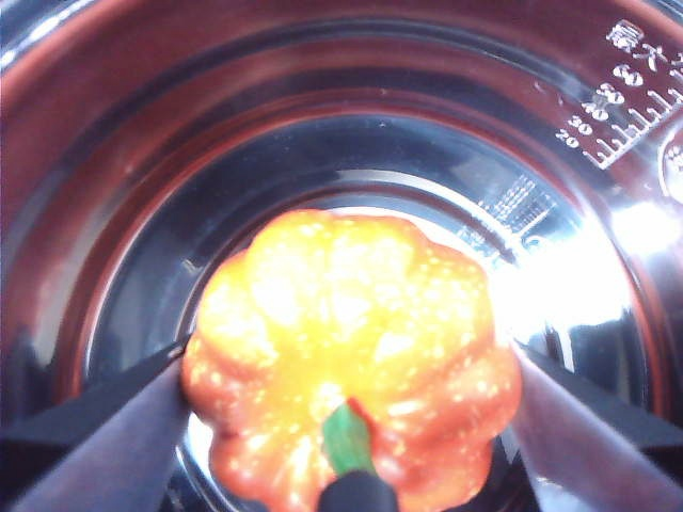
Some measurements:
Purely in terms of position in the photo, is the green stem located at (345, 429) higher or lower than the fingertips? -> lower
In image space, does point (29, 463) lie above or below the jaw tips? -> below
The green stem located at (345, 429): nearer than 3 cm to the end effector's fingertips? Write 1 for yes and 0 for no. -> 0
